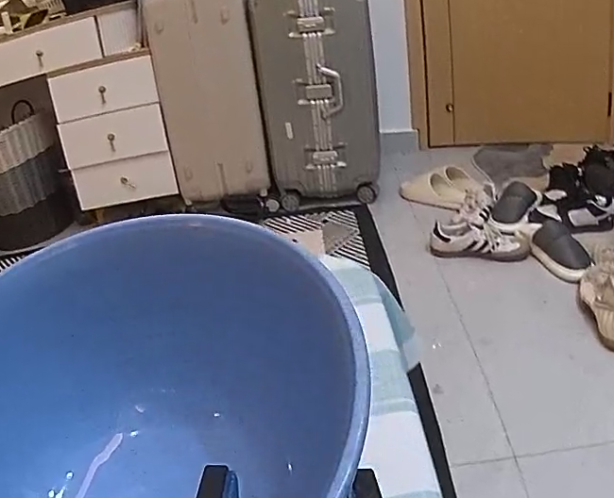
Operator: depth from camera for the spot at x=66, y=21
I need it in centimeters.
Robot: about 181.8 cm
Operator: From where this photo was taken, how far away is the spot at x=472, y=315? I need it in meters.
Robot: about 1.472 m
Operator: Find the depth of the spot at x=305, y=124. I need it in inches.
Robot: about 79.3 in
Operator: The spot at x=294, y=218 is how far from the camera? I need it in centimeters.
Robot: about 208.6 cm
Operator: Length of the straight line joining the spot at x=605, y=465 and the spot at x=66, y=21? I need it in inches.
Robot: about 81.5 in
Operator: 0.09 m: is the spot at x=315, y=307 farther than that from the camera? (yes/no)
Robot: yes
